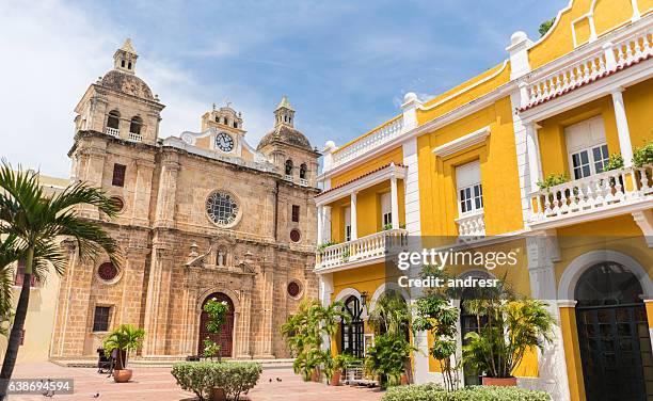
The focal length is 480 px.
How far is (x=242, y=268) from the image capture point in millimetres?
28531

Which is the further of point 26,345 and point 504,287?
point 26,345

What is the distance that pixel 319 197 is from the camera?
17516 mm

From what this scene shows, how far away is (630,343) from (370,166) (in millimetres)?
9210

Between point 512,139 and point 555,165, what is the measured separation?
133 cm

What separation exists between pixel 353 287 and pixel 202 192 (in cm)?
1556

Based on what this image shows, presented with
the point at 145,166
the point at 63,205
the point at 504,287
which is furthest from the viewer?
the point at 145,166

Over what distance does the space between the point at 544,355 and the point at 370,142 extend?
8853 mm

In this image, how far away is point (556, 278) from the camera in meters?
10.2

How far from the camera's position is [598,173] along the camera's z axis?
9922 mm

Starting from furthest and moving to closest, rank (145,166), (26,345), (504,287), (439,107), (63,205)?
(145,166) > (26,345) > (439,107) > (504,287) > (63,205)

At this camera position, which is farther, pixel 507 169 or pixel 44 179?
pixel 44 179

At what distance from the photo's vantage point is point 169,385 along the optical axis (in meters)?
14.7

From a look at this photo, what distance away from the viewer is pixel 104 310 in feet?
78.8

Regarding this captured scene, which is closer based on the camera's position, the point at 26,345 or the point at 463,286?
the point at 463,286

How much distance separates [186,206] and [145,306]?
19.6 ft

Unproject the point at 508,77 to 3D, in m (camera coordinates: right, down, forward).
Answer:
(4.65, -3.15, 12.20)

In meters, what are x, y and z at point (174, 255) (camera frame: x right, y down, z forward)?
(-8.32, 3.01, 26.09)

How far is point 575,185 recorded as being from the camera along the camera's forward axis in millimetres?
9531

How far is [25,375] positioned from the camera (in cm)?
1631

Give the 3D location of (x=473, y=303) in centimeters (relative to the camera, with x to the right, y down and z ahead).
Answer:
(330, 231, 1072)

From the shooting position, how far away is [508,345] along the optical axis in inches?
401

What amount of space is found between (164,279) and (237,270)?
4.44m
